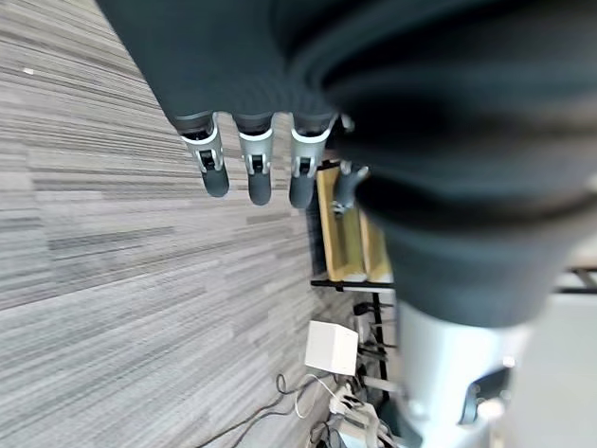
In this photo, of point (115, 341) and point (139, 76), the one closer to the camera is point (115, 341).
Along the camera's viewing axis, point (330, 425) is 52.1 inches out.
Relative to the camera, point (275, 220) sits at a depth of 42.6 inches.
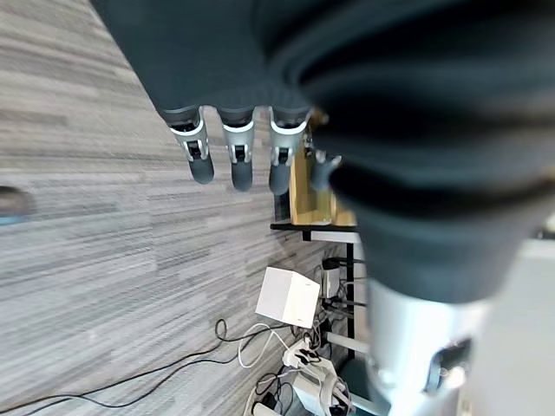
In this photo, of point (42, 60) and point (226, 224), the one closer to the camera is point (42, 60).
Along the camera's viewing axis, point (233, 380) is 37.1 inches out.
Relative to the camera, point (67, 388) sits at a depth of 21.2 inches.
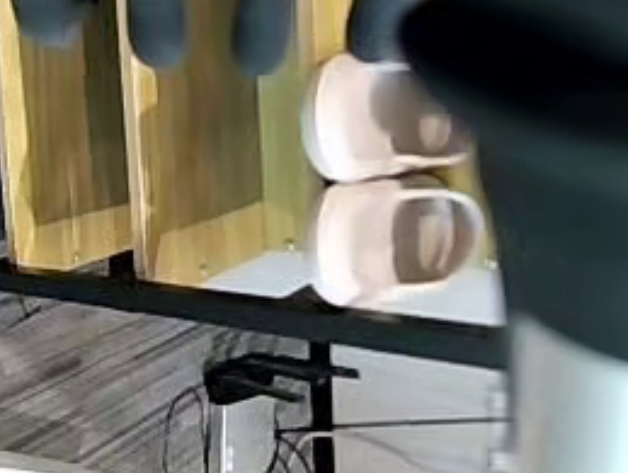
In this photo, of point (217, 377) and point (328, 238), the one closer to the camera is point (328, 238).
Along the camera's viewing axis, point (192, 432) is 45.5 inches out.
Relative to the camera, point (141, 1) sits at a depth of 6.5 inches.
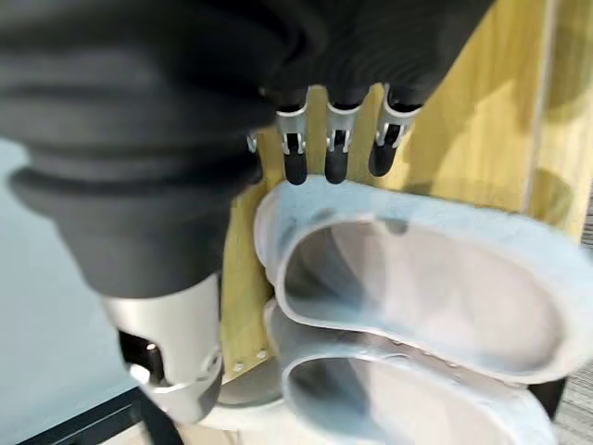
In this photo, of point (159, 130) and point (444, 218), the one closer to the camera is point (159, 130).
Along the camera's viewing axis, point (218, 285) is 2.4 inches out.
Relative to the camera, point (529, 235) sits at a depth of 4.5 inches.
